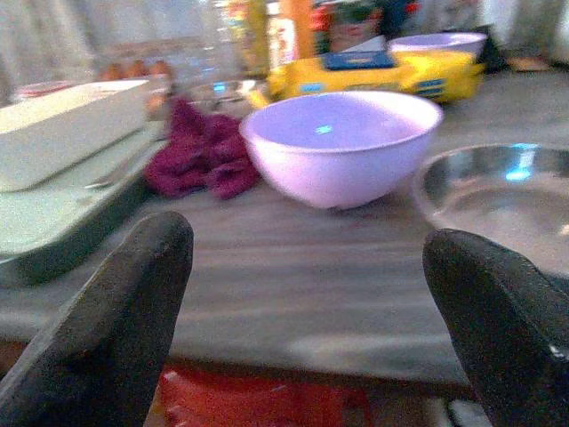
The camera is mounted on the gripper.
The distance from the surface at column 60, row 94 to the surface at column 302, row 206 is 34.0 centimetres.
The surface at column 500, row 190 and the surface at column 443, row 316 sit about 18.8 centimetres from each other.
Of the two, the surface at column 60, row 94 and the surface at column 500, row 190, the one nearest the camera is the surface at column 500, row 190.
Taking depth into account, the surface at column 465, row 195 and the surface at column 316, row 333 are 14.6 centimetres apart.
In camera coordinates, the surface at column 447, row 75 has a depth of 41.1 centimetres.
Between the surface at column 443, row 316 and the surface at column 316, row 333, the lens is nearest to the surface at column 443, row 316.
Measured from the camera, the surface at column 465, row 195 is 24.6 centimetres away.
